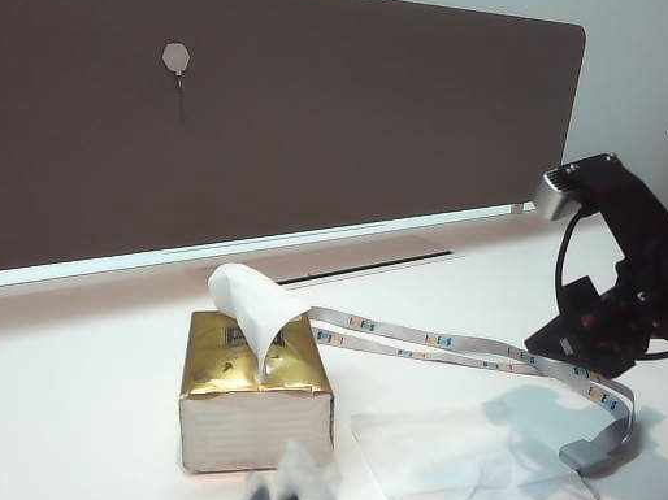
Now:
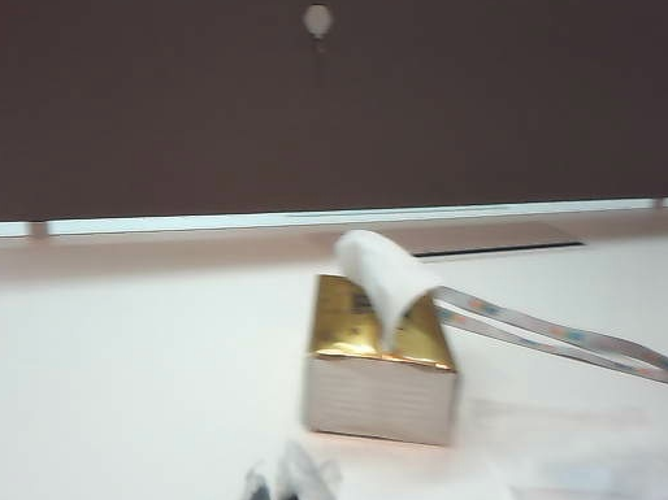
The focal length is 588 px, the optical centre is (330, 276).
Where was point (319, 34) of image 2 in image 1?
[179, 72]
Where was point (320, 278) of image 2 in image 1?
[193, 316]
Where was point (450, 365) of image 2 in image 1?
[325, 387]
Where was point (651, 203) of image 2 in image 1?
[511, 208]
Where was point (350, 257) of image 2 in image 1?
[222, 291]
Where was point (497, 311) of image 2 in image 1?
[374, 326]
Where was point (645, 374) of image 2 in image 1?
[509, 369]
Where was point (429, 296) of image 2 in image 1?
[305, 321]
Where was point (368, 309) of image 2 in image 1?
[243, 341]
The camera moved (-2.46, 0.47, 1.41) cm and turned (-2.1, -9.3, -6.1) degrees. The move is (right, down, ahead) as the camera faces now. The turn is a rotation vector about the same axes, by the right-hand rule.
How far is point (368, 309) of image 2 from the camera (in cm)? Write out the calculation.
Match in image 1: (243, 341)
Lens distortion: small
With the camera's turn undone = (243, 341) rotated by (2.1, 9.3, 6.1) degrees = (334, 314)
Shift in x = 334 - 368 = -34 px
Pixels from centre = 334 - 330 = 4 px
Depth = (focal length * move right - pixels from centre * move ahead) / shift = (588 * (-2.46) - 4 * 1.41) / (-34) = (-1446.48 - 5.64) / (-34) = -1452.12 / (-34) = 42.7 cm
